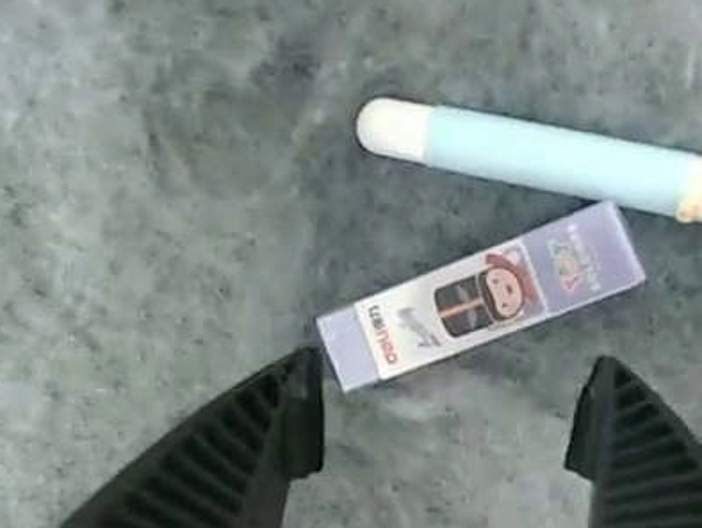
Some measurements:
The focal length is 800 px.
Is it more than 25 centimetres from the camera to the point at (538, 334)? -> No
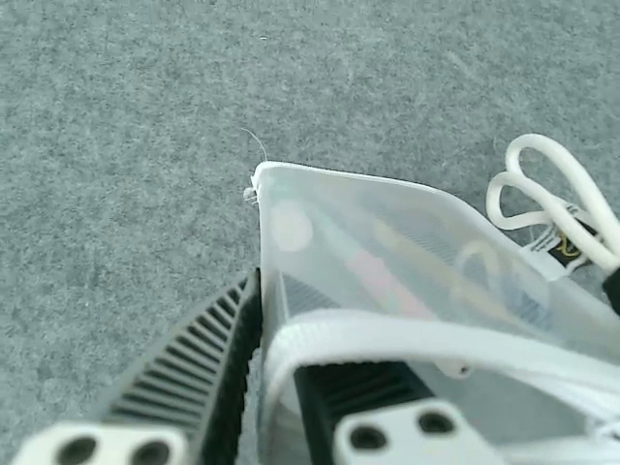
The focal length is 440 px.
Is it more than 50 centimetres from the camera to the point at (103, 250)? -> No
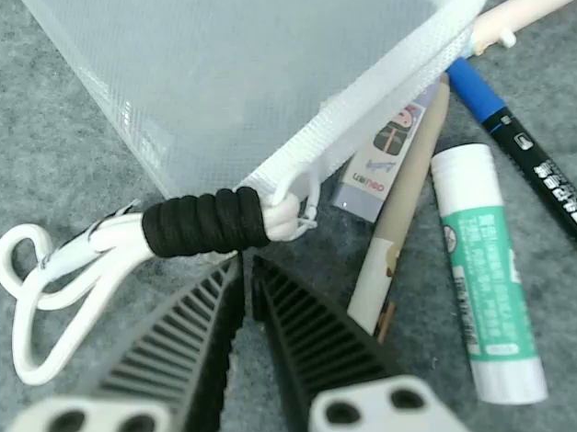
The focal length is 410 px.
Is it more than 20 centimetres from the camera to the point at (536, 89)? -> No
